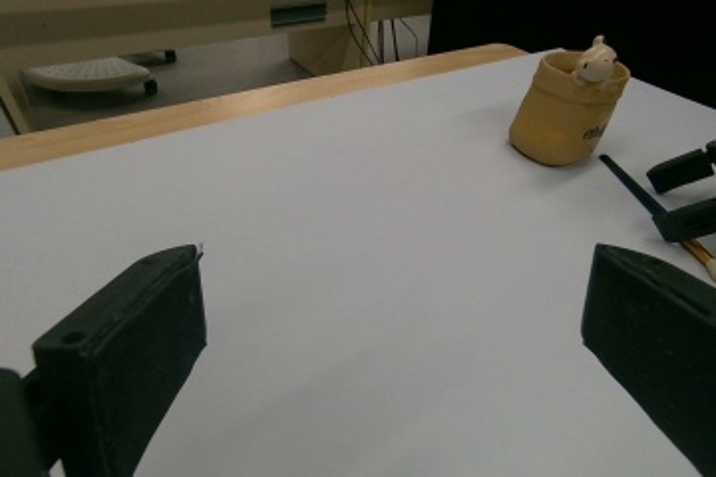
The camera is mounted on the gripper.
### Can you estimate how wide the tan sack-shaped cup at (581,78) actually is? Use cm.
7.1

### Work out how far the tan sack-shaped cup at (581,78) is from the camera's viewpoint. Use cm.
33.2

